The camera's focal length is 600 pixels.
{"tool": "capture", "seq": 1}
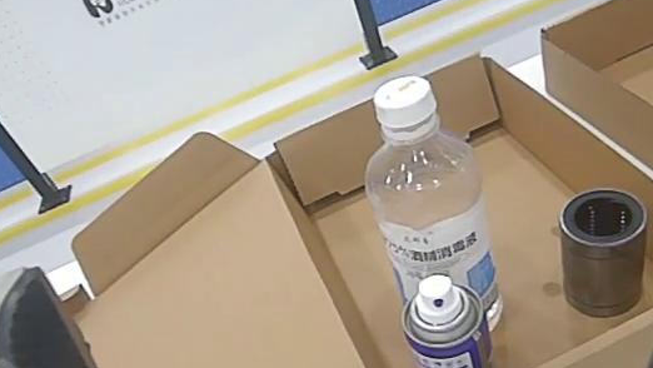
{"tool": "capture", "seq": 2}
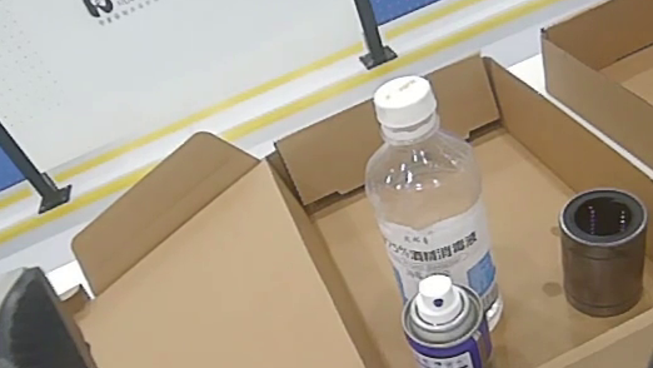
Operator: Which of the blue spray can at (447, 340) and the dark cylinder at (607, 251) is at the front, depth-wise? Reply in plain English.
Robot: Between the blue spray can at (447, 340) and the dark cylinder at (607, 251), the lens is nearest to the blue spray can.
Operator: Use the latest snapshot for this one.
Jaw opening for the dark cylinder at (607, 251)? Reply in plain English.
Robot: The real width of the dark cylinder at (607, 251) is roughly 4.8 centimeters.
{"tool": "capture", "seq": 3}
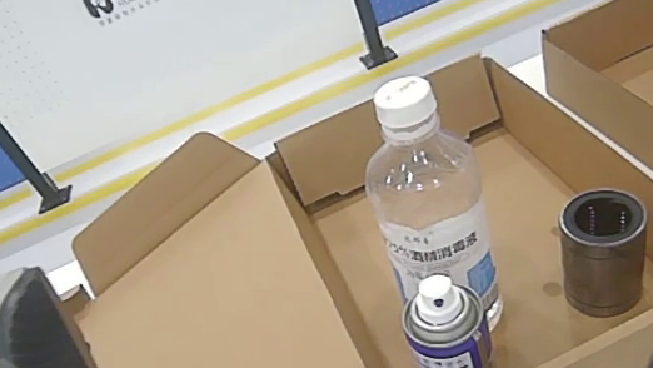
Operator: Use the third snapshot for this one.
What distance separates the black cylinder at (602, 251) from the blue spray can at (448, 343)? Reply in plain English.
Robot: In the real scene, the black cylinder at (602, 251) and the blue spray can at (448, 343) are separated by 11.9 centimeters, point to point.
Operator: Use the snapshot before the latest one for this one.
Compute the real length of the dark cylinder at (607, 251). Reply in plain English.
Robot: The real-world length of the dark cylinder at (607, 251) comes to approximately 8.2 centimeters.
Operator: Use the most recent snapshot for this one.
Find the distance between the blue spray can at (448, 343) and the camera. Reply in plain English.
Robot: Seen from the camera, the blue spray can at (448, 343) lies at a depth of 30.4 centimeters.
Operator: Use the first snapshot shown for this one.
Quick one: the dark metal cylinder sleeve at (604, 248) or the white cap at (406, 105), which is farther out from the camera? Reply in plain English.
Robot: Comparing the white cap at (406, 105) with the dark metal cylinder sleeve at (604, 248), the object at greater depth is the dark metal cylinder sleeve.
